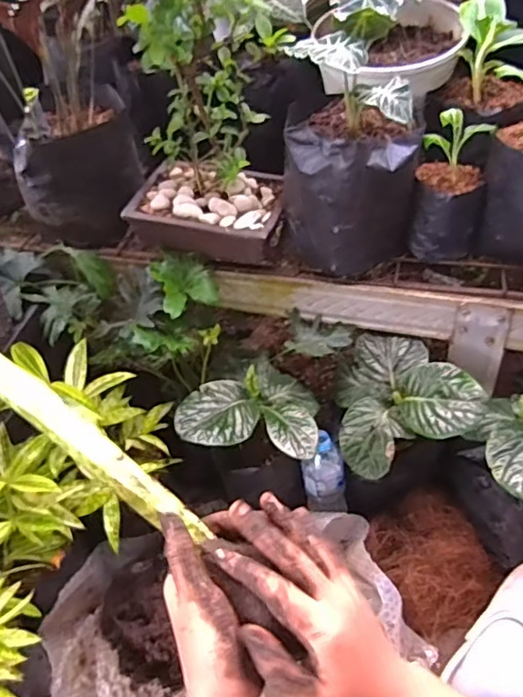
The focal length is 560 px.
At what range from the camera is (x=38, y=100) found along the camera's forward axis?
90.7cm

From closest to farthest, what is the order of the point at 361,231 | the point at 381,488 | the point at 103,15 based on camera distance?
1. the point at 361,231
2. the point at 381,488
3. the point at 103,15

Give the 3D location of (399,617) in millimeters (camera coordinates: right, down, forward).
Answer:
(193, 377, 784)

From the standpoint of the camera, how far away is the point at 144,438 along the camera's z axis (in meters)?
0.895

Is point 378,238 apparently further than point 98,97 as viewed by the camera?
No

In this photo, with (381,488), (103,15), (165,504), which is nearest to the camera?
(165,504)

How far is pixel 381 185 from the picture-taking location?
75.0 cm

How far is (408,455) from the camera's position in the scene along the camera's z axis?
903 millimetres

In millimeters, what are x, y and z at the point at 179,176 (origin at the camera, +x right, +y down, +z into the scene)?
(-135, -283, 920)

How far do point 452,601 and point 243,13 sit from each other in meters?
0.830

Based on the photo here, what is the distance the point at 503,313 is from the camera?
31.08 inches

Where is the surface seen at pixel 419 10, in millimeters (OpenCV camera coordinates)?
(267, -572, 947)

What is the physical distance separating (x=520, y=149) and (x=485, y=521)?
1.785 ft

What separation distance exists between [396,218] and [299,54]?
0.257 meters

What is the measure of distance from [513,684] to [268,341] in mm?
768

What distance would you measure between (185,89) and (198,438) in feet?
1.691

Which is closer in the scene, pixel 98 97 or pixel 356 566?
pixel 356 566

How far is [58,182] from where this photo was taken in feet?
2.822

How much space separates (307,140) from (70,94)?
1.279 ft

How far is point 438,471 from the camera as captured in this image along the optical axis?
89.0cm

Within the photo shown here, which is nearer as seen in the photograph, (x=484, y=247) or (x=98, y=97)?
(x=484, y=247)

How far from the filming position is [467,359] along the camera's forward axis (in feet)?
2.802

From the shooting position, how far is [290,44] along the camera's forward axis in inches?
30.41
